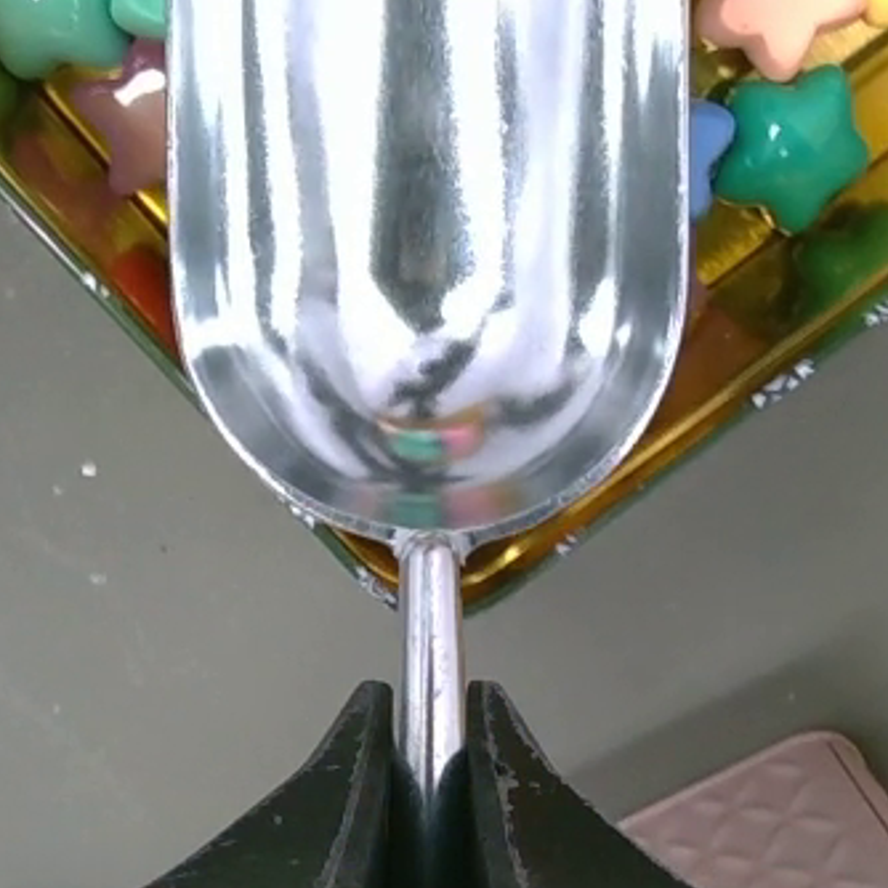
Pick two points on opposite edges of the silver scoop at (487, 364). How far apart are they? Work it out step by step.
Physical size ≈ 5.4 cm
Edges: (187, 364), (671, 364)
Apparent size = 671 − 187 = 484 px
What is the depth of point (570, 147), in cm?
11.0
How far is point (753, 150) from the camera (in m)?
0.155
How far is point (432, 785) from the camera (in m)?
0.104
